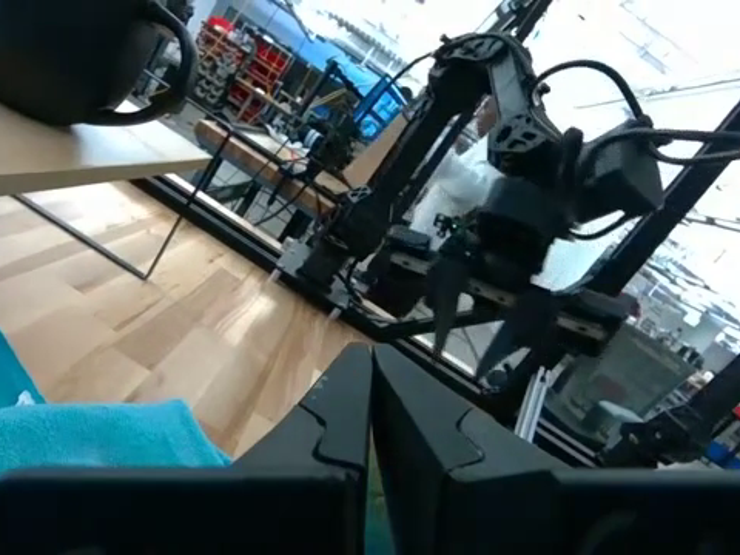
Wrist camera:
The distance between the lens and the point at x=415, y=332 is 32.6in.
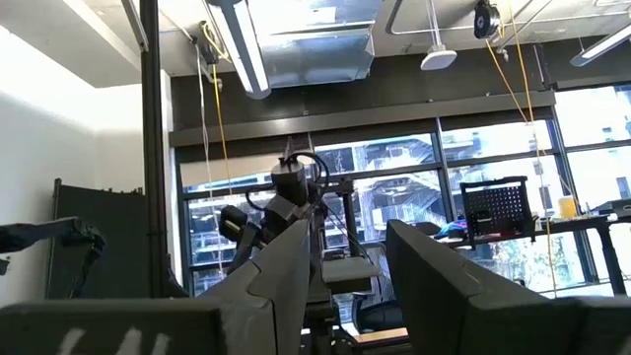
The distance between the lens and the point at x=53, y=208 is 105.4in.
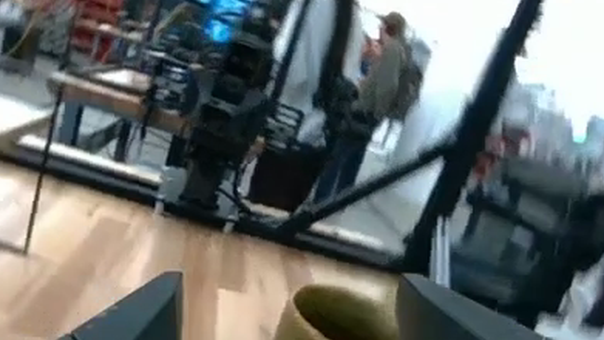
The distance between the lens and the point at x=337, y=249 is 32.0in.
